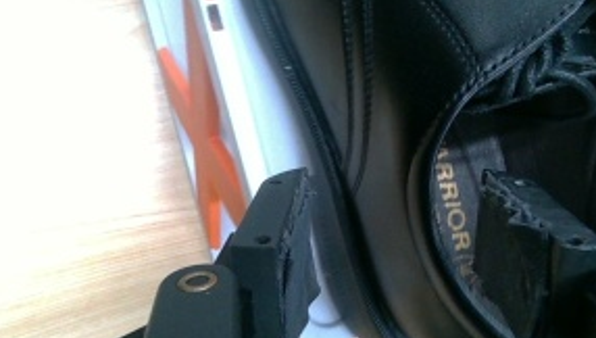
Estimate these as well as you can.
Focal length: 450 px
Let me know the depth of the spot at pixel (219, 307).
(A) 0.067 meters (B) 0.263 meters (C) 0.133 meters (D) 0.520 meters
(A) 0.067 meters

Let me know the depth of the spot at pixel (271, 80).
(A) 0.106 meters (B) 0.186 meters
(B) 0.186 meters

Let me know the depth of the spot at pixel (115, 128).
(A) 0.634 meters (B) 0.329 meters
(B) 0.329 meters

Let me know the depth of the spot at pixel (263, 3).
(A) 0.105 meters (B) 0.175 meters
(B) 0.175 meters

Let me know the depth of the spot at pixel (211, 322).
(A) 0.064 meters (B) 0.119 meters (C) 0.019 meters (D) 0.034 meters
(A) 0.064 meters

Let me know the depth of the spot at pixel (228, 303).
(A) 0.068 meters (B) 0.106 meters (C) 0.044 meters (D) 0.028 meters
(A) 0.068 meters

